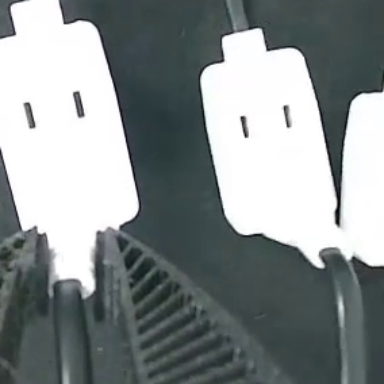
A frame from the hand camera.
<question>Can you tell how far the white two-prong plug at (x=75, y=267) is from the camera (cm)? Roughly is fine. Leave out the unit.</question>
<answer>13</answer>
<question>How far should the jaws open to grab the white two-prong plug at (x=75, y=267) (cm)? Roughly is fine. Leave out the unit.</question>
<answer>3</answer>
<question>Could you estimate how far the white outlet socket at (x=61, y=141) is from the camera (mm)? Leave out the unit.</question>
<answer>140</answer>
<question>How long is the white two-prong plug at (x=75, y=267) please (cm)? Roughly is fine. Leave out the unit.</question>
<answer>6</answer>
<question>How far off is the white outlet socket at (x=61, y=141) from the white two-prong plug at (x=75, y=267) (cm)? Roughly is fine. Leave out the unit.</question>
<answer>3</answer>
